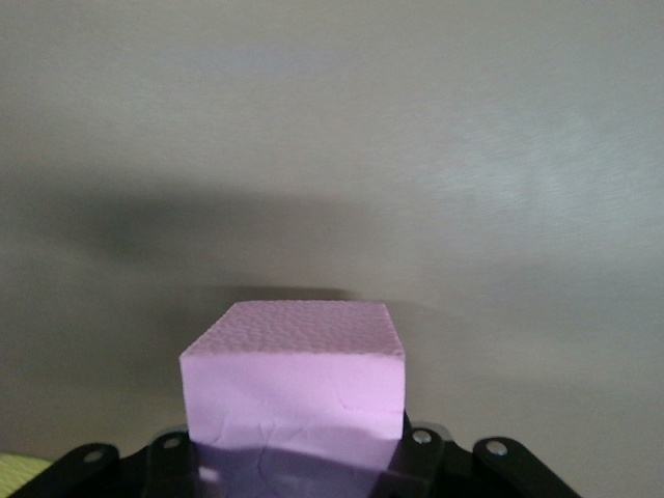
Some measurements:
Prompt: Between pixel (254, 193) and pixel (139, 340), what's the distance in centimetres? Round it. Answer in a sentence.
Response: The distance is about 10 cm.

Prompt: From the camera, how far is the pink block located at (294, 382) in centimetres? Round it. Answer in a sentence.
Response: The pink block located at (294, 382) sits about 10 cm away.

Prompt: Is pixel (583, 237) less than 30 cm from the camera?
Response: yes

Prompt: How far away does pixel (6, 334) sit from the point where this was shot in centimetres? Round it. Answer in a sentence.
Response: I'd say 20 cm.

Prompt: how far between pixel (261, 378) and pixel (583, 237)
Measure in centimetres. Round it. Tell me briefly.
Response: Best guess: 16 cm.

